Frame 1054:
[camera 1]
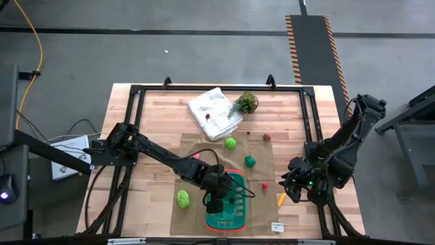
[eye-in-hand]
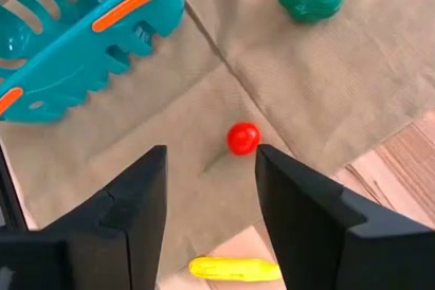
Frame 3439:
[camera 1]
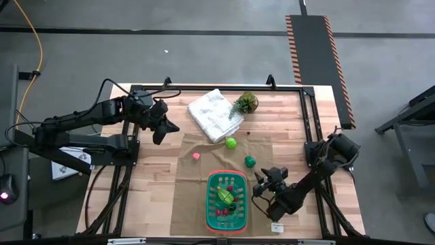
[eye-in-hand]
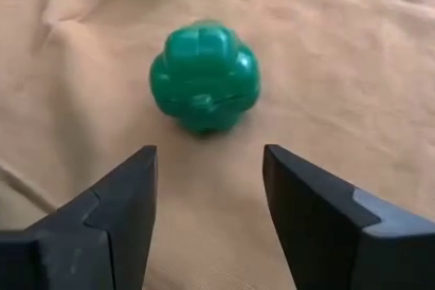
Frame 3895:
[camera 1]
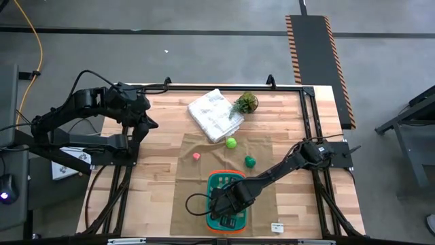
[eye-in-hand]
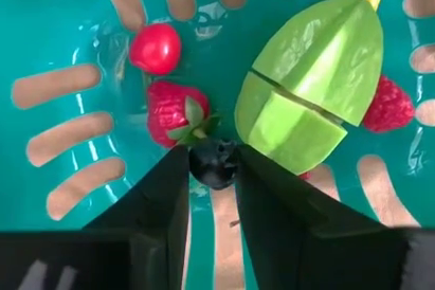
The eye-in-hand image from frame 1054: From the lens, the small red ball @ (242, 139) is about 25.3 cm away.
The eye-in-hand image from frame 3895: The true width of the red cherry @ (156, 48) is 2.3 cm.
